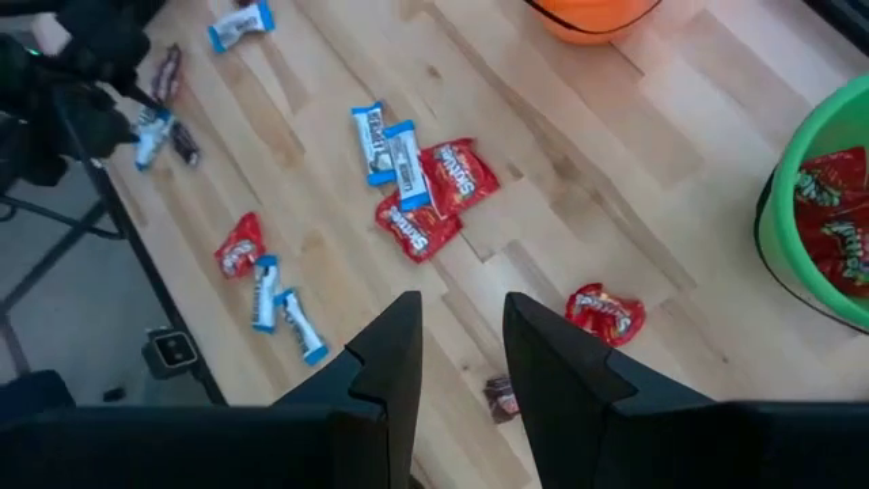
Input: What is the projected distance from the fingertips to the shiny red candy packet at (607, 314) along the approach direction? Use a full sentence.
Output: Looking down the gripper's axis, the fingertips are behind the shiny red candy packet at (607, 314) by 24.9 cm.
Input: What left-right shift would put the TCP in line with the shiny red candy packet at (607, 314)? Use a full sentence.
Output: Taken left-right from the claw, the shiny red candy packet at (607, 314) is located 14.5 cm to the right.
